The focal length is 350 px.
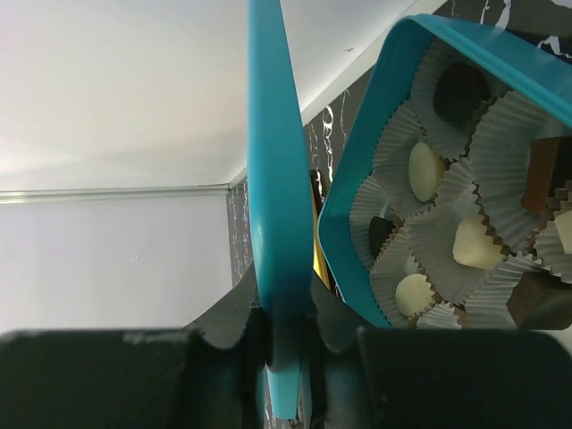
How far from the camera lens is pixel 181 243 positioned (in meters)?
1.08

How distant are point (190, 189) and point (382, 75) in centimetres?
94.0

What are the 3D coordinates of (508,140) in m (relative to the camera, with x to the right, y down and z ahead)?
(0.107, -0.038, 0.168)

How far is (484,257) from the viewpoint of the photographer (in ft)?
0.63

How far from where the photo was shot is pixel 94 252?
1003 millimetres

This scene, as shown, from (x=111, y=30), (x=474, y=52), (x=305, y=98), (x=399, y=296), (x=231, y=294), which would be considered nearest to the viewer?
(x=231, y=294)

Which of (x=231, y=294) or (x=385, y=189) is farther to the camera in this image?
(x=385, y=189)

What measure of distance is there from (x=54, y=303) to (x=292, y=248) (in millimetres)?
1133

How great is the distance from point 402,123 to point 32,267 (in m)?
1.08

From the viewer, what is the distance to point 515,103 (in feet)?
0.53

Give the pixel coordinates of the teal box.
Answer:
(357,179)

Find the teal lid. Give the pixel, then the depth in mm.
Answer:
(276, 223), 68 mm

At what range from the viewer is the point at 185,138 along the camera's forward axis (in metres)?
0.60

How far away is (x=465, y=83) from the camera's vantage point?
7.61 inches

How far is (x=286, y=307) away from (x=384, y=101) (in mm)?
191

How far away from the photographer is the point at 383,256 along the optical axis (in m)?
0.27

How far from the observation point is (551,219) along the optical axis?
0.15m

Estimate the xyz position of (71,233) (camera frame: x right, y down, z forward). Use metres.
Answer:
(-0.618, 0.044, 0.985)

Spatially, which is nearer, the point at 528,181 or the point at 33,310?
the point at 528,181
